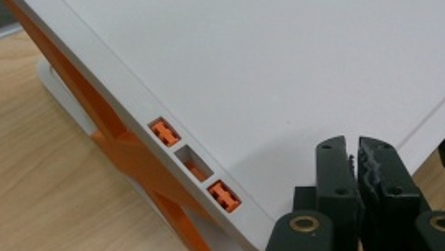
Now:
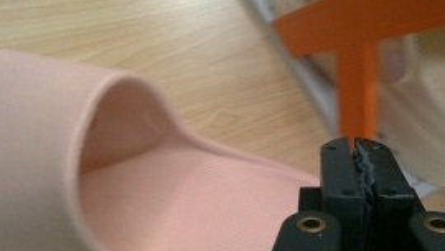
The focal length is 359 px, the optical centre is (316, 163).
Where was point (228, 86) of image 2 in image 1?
[58, 224]
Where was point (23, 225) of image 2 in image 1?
out of view
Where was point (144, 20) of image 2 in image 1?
out of view
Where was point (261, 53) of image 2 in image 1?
[92, 170]
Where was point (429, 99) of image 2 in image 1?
hidden
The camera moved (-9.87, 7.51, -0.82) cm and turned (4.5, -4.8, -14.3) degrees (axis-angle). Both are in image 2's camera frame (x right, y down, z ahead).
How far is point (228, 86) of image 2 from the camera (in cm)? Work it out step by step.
In image 1: (58, 224)
Lens distortion: small
Without the rotation = (58, 224) rotated by (-4.5, 4.8, 14.3) degrees = (89, 189)
Parallax in x = 89 - 228 = -139 px
Pixels from centre = 89 - 316 = -227 px
Depth = (focal length * move right - pixels from centre * move ahead) / parallax = (359 * (-9.87) - (-227) * (-0.82)) / (-139) = (-3543.33 - 186.14) / (-139) = -3729.47 / (-139) = 26.8 cm
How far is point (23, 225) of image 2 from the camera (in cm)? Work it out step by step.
In image 1: out of view, so can't triangulate
Depth: about 14.4 cm
